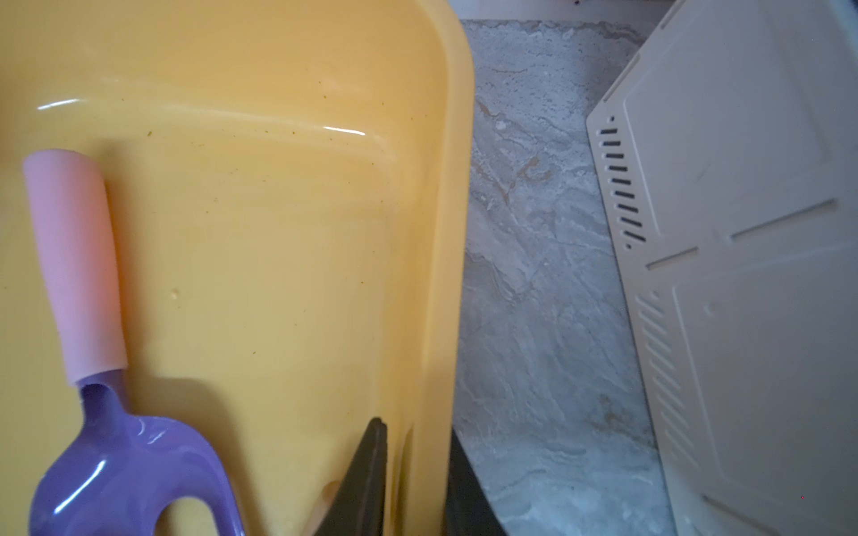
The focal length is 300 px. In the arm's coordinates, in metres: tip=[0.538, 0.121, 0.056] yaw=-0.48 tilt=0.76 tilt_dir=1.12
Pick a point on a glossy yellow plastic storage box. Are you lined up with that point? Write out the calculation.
Glossy yellow plastic storage box: at (278, 232)
Spot straight below the gripper: (413, 435)
Error right in the image ≈ -0.062 m
Error up in the image ≈ 0.072 m
Image right, in the arm's axes = (cos(yaw), sin(yaw)) = (cos(-0.48), sin(-0.48)) = (0.887, -0.462)
Image up, in the arm's axes = (-sin(yaw), cos(yaw)) = (0.462, 0.887)
Move = error right × image right + error up × image up = -0.062 × (0.887, -0.462) + 0.072 × (0.462, 0.887) = (-0.022, 0.093) m
New position = tip + move = (0.538, 0.121) + (-0.022, 0.093) = (0.516, 0.214) m
Distance to move = √((-0.022)² + 0.093²) = 0.096 m
Lined up (within 0.02 m)? 0.096 ≥ 0.02, so no
